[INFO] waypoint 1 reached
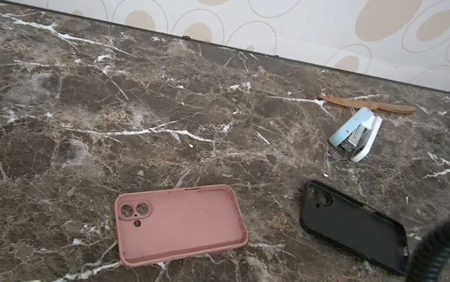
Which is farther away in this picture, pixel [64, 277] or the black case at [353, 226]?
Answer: black case at [353, 226]
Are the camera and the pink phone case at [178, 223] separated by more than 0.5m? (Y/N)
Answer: N
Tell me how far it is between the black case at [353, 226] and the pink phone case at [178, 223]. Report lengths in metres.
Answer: 0.240
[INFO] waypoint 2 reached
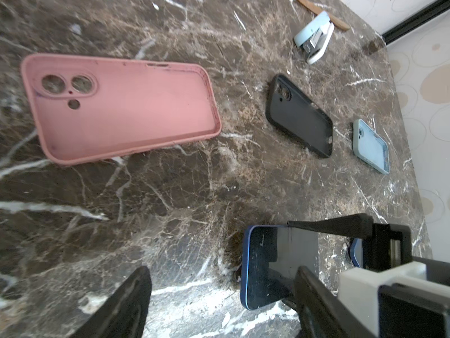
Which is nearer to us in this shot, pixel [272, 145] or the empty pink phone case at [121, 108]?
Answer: empty pink phone case at [121, 108]
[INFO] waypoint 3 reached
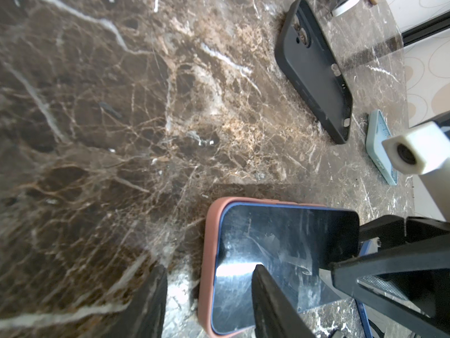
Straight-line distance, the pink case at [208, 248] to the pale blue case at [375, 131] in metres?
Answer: 0.339
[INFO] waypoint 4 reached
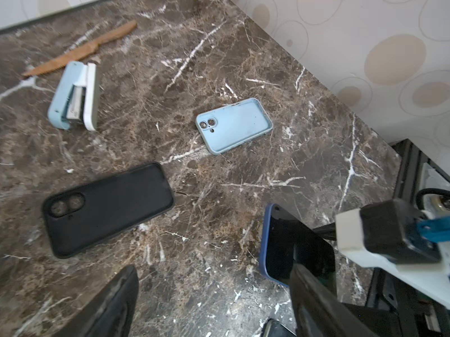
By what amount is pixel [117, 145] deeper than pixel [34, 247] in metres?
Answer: 0.072
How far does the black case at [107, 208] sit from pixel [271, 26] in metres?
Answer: 0.615
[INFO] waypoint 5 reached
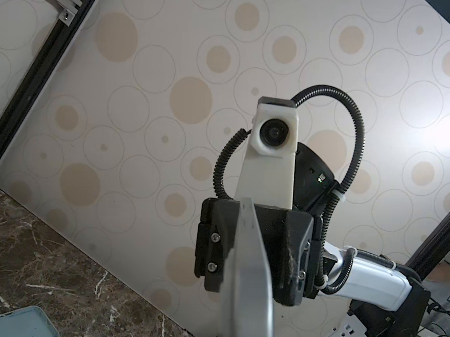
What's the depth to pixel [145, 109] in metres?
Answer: 0.763
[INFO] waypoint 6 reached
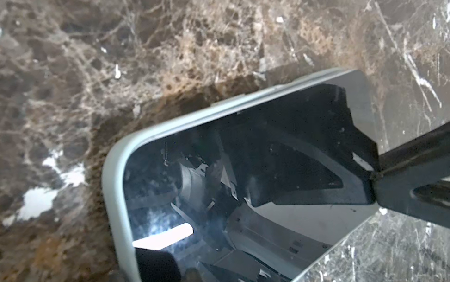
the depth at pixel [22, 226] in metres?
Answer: 0.076
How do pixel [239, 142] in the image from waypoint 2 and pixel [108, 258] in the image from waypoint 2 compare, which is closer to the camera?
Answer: pixel [108, 258] in the image from waypoint 2
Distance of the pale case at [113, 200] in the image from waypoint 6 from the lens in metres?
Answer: 0.088
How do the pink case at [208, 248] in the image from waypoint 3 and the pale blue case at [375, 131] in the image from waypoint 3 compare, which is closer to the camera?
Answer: pink case
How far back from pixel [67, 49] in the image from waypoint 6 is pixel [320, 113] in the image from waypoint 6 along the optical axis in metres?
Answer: 0.079
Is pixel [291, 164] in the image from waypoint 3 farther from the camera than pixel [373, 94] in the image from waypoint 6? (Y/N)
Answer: N
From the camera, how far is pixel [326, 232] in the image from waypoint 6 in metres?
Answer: 0.158
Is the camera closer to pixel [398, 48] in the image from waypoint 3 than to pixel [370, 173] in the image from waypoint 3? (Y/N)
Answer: N
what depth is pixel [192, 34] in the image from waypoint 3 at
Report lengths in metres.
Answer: 0.117
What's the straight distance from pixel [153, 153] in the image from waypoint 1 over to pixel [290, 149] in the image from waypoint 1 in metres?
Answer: 0.212
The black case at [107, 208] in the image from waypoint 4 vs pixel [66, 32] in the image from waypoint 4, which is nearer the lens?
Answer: black case at [107, 208] in the image from waypoint 4
